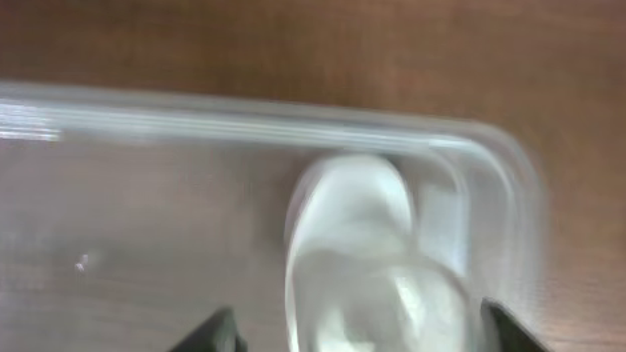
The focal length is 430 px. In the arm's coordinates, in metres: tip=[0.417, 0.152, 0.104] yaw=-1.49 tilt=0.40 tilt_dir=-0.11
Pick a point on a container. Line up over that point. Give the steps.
Container: pixel (105, 195)
Spot straight below the gripper: (322, 242)
Offset right in the image ≈ -0.102 m
Offset up in the image ≈ 0.020 m
Image right, in the arm's axes = (cos(yaw), sin(yaw)) = (cos(-1.49), sin(-1.49)) = (0.081, -0.997)
Image up, in the arm's axes = (-sin(yaw), cos(yaw)) = (0.997, 0.081)
Move = offset right * image right + offset up * image up = -0.102 * (0.081, -0.997) + 0.020 * (0.997, 0.081) = (0.012, 0.103) m
Goal = tip + move = (0.417, 0.152) + (0.012, 0.103) = (0.429, 0.255) m
Length of the move = sqrt(0.012^2 + 0.103^2) = 0.104 m
Lined up already (within 0.02 m)? 0.104 >= 0.02, so no
